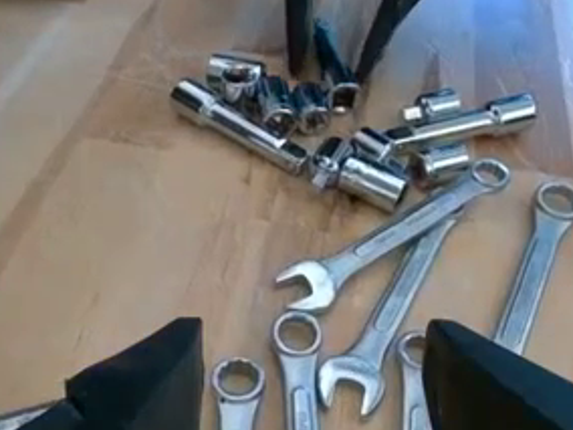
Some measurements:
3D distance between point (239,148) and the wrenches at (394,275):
94 millimeters
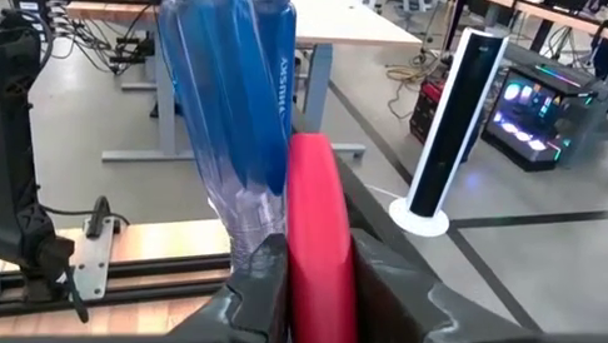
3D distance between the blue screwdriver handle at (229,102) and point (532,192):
2607 millimeters
